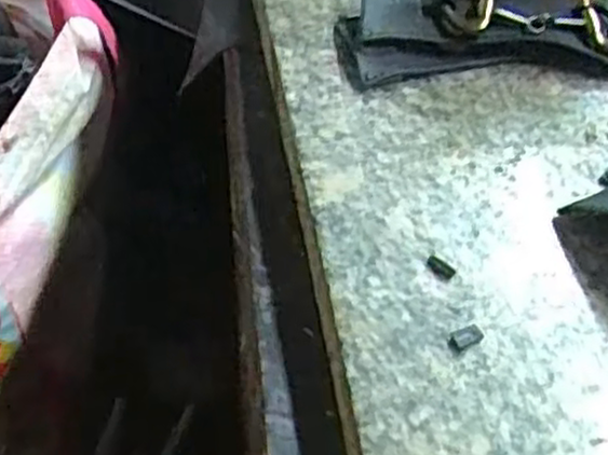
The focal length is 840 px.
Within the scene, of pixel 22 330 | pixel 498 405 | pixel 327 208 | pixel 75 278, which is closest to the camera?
pixel 498 405

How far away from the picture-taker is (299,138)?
0.296m

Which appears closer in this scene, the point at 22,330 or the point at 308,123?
the point at 308,123

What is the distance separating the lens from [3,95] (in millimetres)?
385

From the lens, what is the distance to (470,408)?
9.27 inches

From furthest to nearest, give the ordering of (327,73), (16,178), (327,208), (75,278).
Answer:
(75,278) → (16,178) → (327,73) → (327,208)

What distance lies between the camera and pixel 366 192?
0.283 metres

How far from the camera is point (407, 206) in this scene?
11.01 inches

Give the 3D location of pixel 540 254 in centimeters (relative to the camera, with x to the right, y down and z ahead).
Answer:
(7.5, 0.9, 27.4)

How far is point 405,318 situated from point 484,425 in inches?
1.48

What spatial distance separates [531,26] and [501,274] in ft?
0.375

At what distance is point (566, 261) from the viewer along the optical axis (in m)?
0.274

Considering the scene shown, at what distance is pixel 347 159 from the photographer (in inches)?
11.43

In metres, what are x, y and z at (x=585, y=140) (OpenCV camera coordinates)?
(0.102, -0.032, 0.312)

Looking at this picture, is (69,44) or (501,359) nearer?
(501,359)

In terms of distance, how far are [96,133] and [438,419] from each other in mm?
302

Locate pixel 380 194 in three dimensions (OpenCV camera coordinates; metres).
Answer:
(0.025, -0.011, 0.283)

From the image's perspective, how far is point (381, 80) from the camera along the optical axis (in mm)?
316

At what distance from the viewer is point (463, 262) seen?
0.878 feet

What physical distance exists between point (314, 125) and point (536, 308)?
9.8 cm

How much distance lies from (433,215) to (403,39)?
0.083 metres

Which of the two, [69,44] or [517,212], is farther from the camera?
[69,44]
